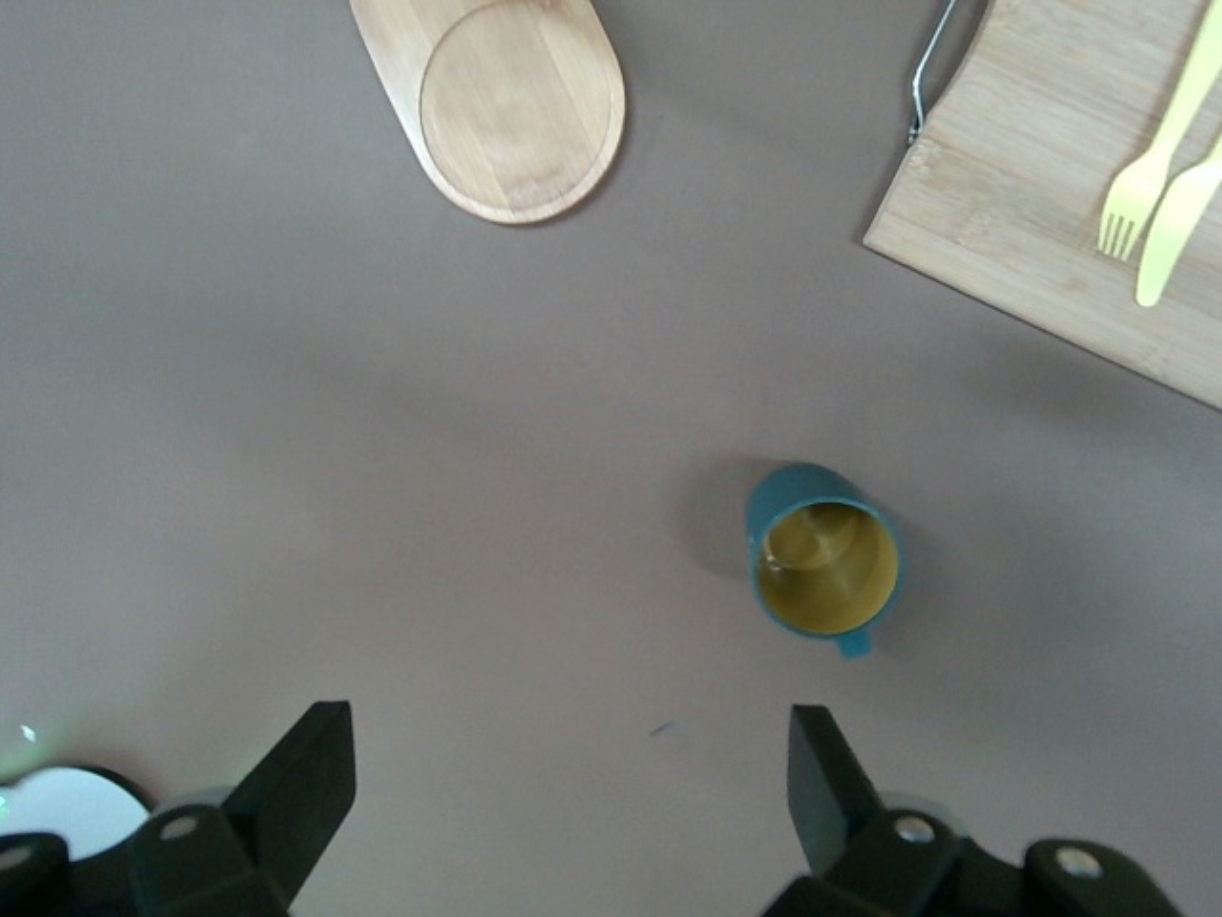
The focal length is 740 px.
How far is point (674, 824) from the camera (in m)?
0.558
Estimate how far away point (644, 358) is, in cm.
48.7
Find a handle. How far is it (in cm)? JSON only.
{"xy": [1186, 106], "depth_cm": 40.2}
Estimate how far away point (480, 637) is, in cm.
54.3
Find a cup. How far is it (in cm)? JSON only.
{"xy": [825, 545], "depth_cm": 49.4}
